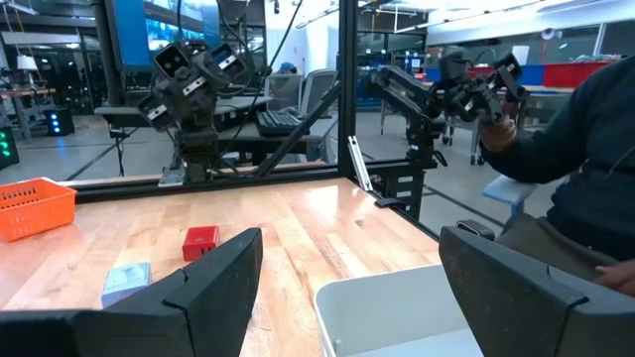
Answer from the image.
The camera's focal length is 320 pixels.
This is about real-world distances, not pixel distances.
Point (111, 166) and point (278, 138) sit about 349.4 centimetres from each other.
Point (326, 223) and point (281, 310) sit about 23.6 centimetres from each other.
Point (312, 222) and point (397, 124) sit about 464.5 centimetres from each other.
